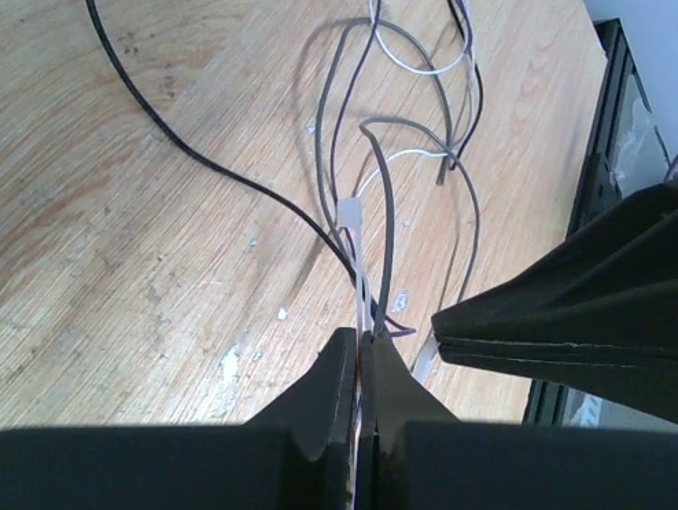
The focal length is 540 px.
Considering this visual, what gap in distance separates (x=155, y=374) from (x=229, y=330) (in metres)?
0.04

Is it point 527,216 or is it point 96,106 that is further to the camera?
point 527,216

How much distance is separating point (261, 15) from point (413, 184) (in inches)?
5.02

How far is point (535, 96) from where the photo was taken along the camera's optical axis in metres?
0.47

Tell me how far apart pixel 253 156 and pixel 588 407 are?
0.39m

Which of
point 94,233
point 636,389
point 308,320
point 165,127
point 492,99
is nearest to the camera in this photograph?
point 636,389

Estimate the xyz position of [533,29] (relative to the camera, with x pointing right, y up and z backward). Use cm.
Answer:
(17.0, 19.7, -47.2)

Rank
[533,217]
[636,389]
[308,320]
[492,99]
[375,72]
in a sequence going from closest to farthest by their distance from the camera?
[636,389] < [308,320] < [375,72] < [492,99] < [533,217]

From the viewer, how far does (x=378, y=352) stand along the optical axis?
4.69 inches

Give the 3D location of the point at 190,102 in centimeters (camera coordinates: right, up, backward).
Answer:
(-6.0, 6.2, -22.4)

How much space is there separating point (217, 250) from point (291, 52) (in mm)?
108

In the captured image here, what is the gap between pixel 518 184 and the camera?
1.393 feet

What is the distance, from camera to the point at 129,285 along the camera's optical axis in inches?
7.78

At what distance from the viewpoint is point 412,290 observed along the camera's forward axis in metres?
0.32

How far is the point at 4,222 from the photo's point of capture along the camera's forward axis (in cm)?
17.2

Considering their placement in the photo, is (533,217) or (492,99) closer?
(492,99)

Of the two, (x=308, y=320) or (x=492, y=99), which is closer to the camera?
(x=308, y=320)

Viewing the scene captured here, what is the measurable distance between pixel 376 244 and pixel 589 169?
1.095 feet

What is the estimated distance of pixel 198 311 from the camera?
216mm

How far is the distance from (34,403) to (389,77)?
0.807ft

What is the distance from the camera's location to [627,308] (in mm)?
116

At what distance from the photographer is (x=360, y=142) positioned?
0.970 feet

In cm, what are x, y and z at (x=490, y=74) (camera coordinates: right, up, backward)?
(11.5, 13.6, -41.0)
